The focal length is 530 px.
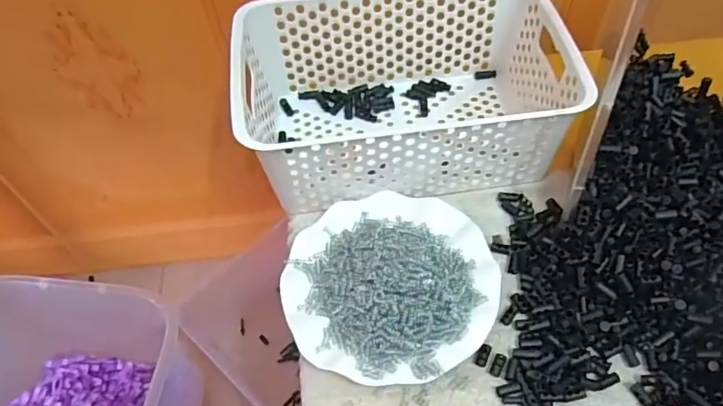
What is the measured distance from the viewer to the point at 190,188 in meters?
0.894

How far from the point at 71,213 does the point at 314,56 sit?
21.11 inches

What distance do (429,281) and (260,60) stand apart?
1.001 feet

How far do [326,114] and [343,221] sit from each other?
16.3 cm

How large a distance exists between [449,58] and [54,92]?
0.509m

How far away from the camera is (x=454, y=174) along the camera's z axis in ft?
1.648

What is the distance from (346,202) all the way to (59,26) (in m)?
0.421

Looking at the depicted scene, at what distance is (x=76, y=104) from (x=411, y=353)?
58.0 centimetres

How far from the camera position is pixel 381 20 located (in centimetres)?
57.7

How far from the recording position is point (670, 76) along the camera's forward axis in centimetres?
48.7

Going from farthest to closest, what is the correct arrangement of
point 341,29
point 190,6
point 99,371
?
point 99,371
point 190,6
point 341,29

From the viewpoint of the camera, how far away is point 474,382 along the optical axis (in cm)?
41.7

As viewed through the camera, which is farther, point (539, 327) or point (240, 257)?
point (240, 257)

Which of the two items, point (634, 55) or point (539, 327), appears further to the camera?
point (634, 55)

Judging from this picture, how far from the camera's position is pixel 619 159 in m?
0.461

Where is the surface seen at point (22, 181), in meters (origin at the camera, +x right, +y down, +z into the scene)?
(-0.515, -0.029, 0.847)

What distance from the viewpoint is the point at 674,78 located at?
0.487 metres

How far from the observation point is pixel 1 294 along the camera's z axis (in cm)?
82.7

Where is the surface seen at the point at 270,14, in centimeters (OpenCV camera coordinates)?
(-9.0, -18.7, 55.8)

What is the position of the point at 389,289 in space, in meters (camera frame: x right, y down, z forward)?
(0.023, 0.071, 0.425)

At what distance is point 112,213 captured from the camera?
35.72 inches

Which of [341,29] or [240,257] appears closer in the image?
[341,29]

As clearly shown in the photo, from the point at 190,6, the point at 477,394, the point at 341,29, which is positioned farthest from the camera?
the point at 190,6
